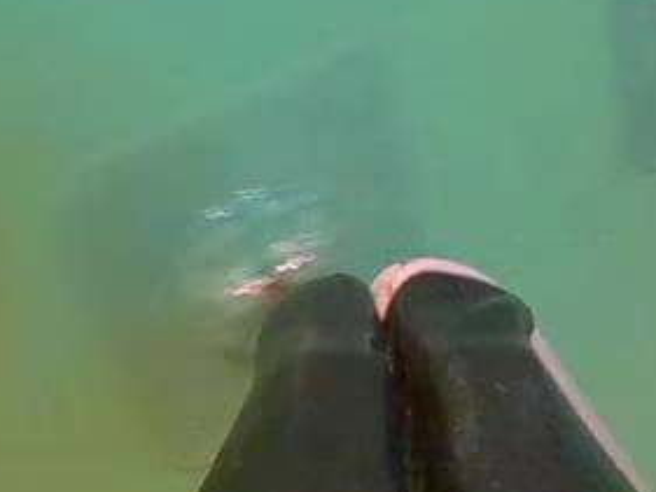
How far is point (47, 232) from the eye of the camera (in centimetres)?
13.0

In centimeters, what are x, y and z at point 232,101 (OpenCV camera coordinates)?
(-1.4, -2.1, 13.7)

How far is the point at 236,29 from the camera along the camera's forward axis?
13.3 centimetres

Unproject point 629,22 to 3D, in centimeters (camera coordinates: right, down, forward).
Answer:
(5.4, -4.0, 17.1)

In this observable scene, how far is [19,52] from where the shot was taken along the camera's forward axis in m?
0.120

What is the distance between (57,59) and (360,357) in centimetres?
6.7

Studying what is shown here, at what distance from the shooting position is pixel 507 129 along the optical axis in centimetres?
16.6

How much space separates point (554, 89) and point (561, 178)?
18mm

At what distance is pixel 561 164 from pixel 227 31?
73 mm

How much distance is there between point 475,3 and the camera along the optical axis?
153 mm

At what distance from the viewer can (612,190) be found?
185mm

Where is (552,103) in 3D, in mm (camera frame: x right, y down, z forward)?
(40, -25, 169)

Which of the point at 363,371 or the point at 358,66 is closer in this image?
the point at 363,371

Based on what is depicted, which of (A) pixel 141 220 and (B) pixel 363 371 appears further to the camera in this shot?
(A) pixel 141 220

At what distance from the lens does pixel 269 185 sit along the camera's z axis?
0.145 metres

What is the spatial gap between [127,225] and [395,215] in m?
0.047

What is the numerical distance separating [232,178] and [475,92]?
0.149 ft

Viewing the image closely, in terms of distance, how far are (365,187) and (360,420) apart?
0.087 metres

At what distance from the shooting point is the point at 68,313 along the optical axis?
135 millimetres

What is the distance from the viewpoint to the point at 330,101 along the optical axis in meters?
0.145
